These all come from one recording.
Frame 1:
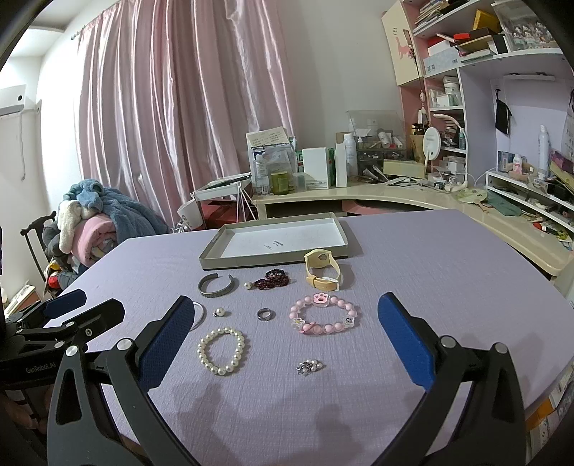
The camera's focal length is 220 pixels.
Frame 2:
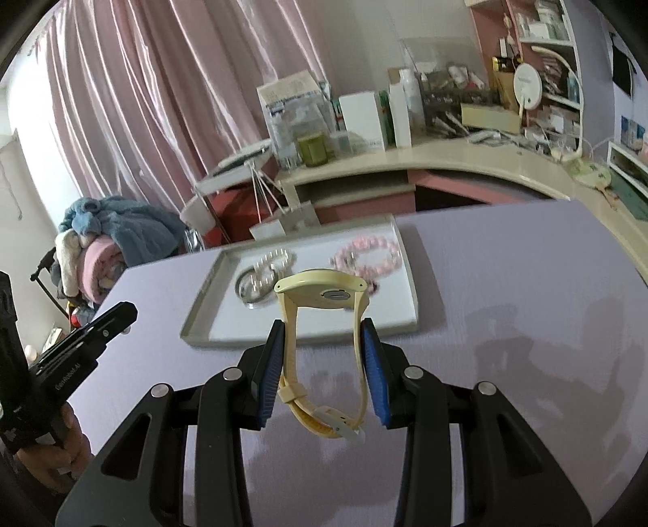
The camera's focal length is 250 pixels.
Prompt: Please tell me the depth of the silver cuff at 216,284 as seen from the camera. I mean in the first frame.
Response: Roughly 0.386 m

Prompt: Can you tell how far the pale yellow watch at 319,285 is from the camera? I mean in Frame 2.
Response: Roughly 0.125 m

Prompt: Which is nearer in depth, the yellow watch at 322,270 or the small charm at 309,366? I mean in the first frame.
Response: The small charm

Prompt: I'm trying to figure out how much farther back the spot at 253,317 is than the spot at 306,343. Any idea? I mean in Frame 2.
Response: Roughly 0.063 m

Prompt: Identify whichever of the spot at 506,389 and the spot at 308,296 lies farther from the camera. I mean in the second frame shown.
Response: The spot at 506,389

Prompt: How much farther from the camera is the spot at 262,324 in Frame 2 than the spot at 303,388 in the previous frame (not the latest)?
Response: 0.118 m

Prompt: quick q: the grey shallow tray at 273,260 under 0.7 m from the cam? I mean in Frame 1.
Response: Yes

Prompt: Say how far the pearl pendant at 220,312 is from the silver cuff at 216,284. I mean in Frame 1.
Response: Roughly 0.091 m

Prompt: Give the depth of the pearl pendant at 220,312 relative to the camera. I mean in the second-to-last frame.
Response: Roughly 0.304 m

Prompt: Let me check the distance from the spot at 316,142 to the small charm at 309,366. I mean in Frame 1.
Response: Roughly 1.220 m

